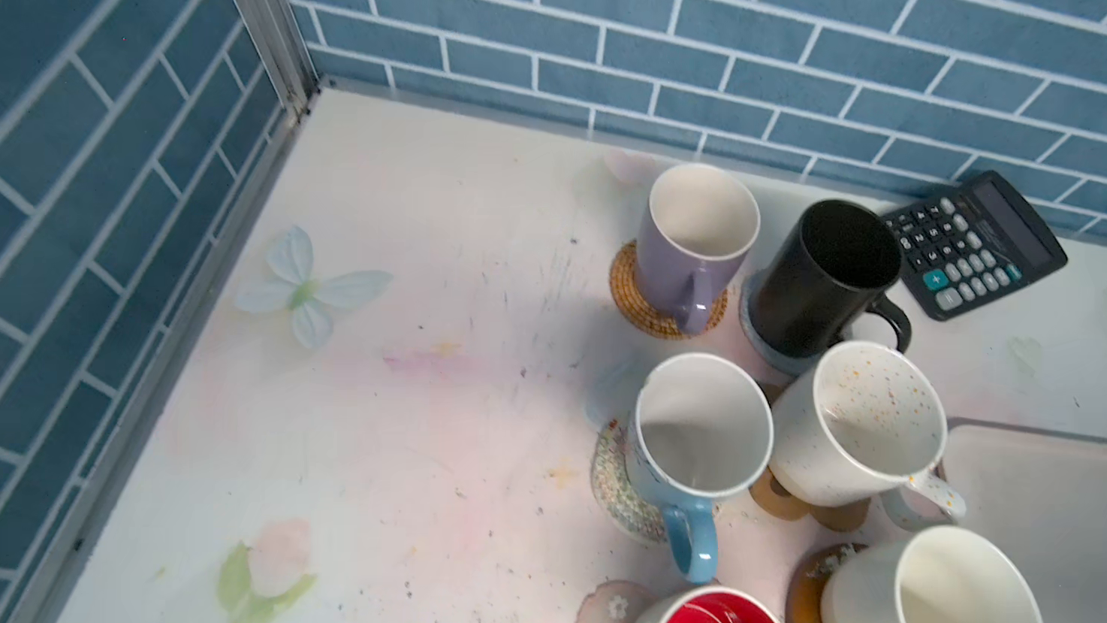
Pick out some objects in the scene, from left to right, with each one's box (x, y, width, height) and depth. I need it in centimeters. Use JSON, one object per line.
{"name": "patterned round coaster", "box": [591, 419, 74, 125], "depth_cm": 37.1}
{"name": "woven round coaster", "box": [609, 240, 119, 100], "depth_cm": 44.8}
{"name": "purple mug", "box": [636, 164, 124, 171], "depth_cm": 44.1}
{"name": "black mug", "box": [746, 199, 166, 161], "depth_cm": 42.5}
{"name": "brown wooden coaster", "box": [750, 469, 121, 64], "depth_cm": 39.5}
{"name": "white mug", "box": [770, 341, 196, 188], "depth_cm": 39.4}
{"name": "black calculator", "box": [882, 171, 185, 150], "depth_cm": 51.0}

